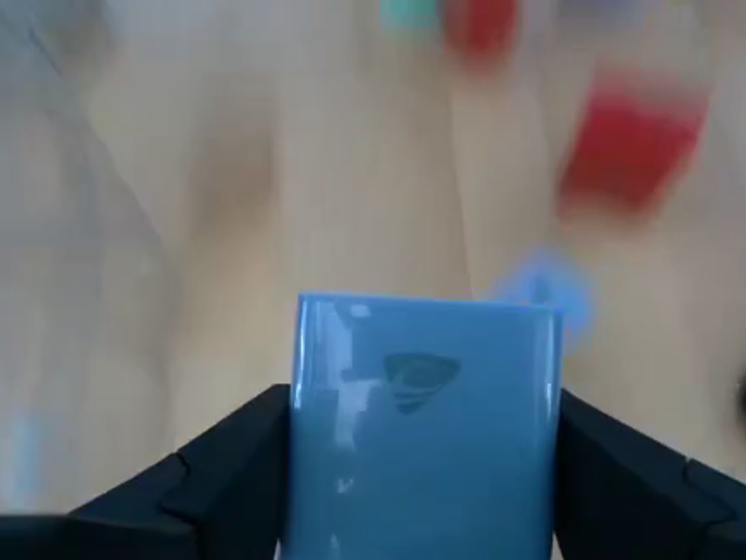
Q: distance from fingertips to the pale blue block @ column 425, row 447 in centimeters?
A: 2.1cm
